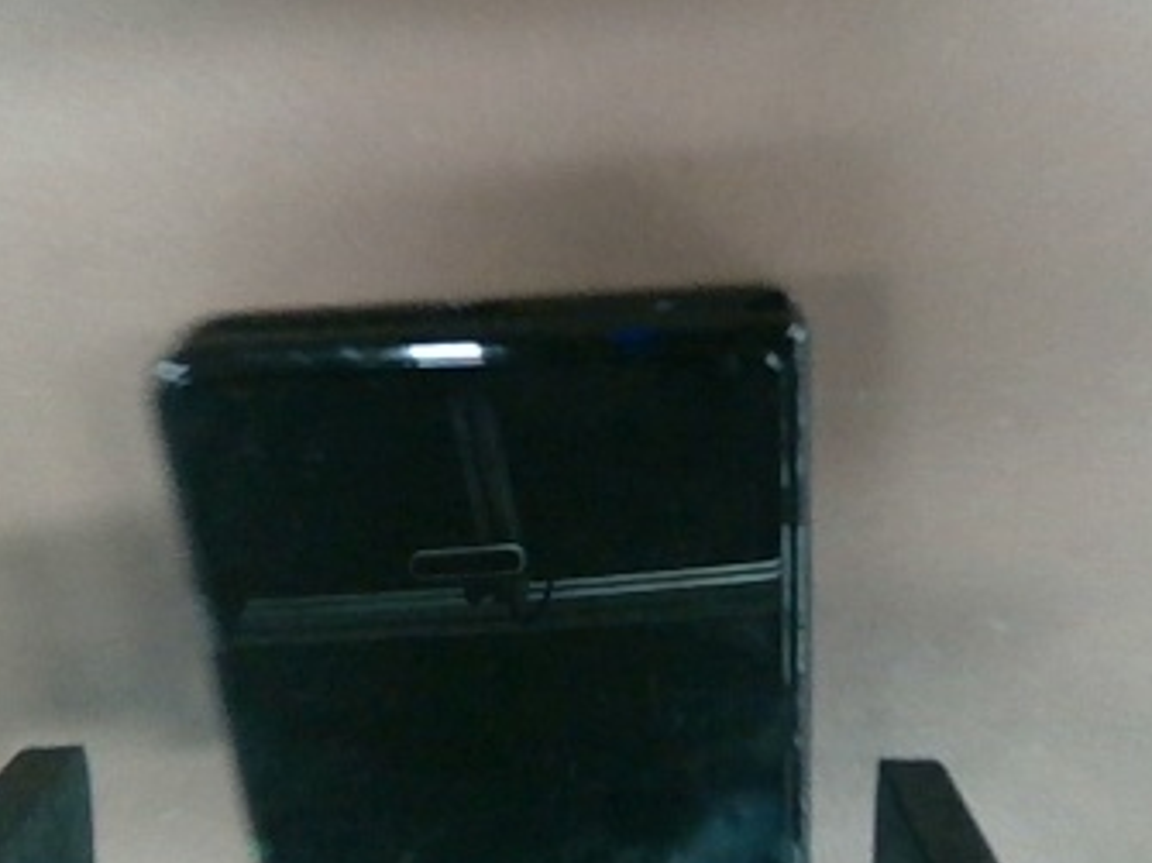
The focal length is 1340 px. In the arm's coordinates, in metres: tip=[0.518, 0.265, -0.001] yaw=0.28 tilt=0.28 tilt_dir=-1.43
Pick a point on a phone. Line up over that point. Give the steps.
Phone: at (500, 675)
Going straight down, the gripper lands at: (498, 788)
Offset right in the picture ~ 0.002 m
Offset up in the picture ~ 0.025 m
Picture right, in the arm's axes = (cos(yaw), sin(yaw)) = (cos(0.28), sin(0.28)) = (0.961, 0.276)
Picture up, in the arm's axes = (-sin(yaw), cos(yaw)) = (-0.276, 0.961)
Move = offset right * picture right + offset up * picture up = 0.002 * (0.961, 0.276) + 0.025 * (-0.276, 0.961) = (-0.005, 0.025) m
Goal = tip + move = (0.518, 0.265) + (-0.005, 0.025) = (0.513, 0.290) m
Length of the move = sqrt((-0.005)**2 + 0.025**2) = 0.025 m
Lined up to begin with (within 0.02 m)? 0.025 >= 0.02, so no
